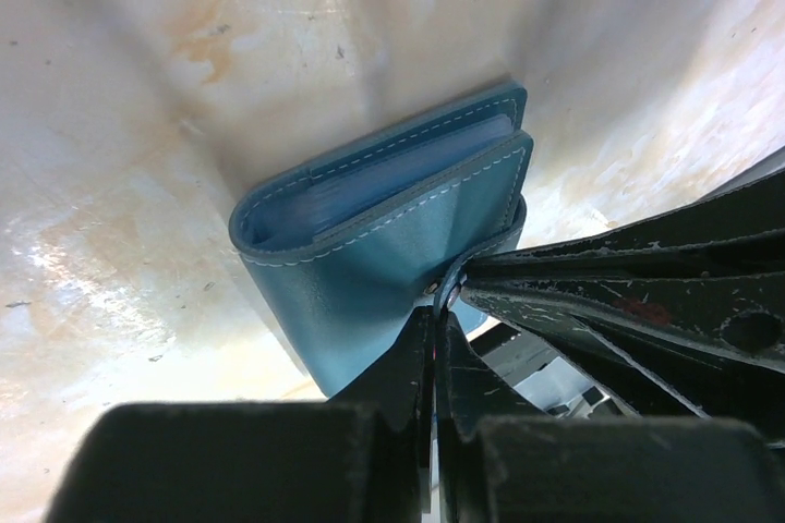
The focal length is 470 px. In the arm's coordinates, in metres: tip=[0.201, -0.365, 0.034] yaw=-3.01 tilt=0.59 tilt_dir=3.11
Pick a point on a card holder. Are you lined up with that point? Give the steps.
Card holder: at (352, 229)
Spot straight below the gripper: (396, 272)
Gap right in the image ≈ -0.018 m
Gap up in the image ≈ 0.056 m
Image right, in the arm's axes = (cos(yaw), sin(yaw)) = (cos(-3.01), sin(-3.01)) = (-0.991, -0.131)
Image up, in the arm's axes = (-sin(yaw), cos(yaw)) = (0.131, -0.991)
Move = gap right × image right + gap up × image up = -0.018 × (-0.991, -0.131) + 0.056 × (0.131, -0.991) = (0.025, -0.053) m
Target = tip + move = (0.201, -0.365) + (0.025, -0.053) = (0.226, -0.418) m
Length of the move = √(0.025² + (-0.053)²) = 0.059 m
Lined up (within 0.02 m)? 0.059 ≥ 0.02, so no
